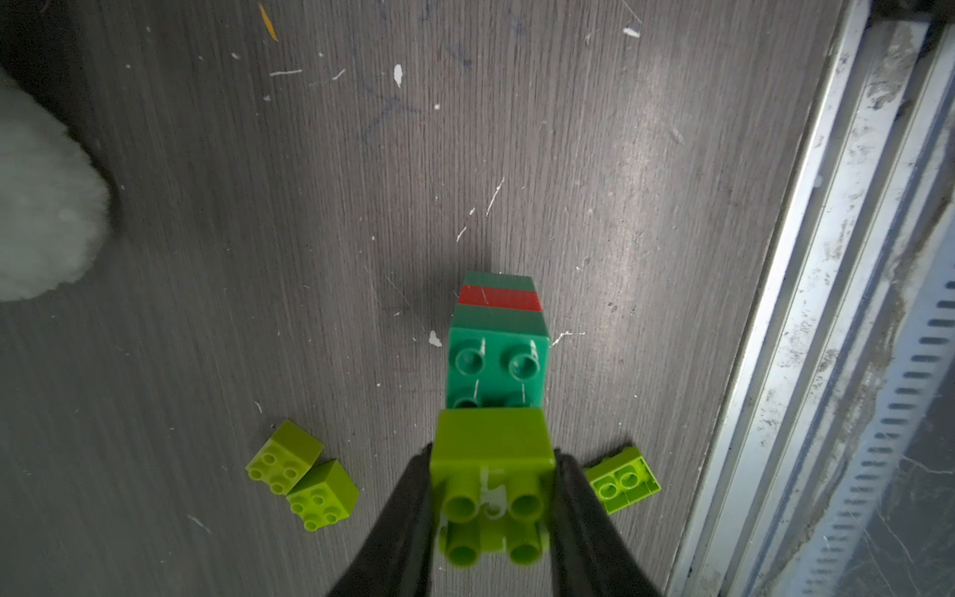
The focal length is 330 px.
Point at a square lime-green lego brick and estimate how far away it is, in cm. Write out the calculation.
Location: (286, 456)
Opposite edges: (265, 443), (304, 475)
Apparent span = √((304 - 265)² + (475 - 443)²) = 50 px
Physical span ≈ 3.1 cm
Distance = focal length · physical span / apparent span = 330 · 3.1 / 50 = 20.5 cm
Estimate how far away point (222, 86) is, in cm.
17.0
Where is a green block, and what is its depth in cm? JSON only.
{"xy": [323, 498], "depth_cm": 22.1}
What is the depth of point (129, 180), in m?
0.18
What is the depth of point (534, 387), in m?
0.11
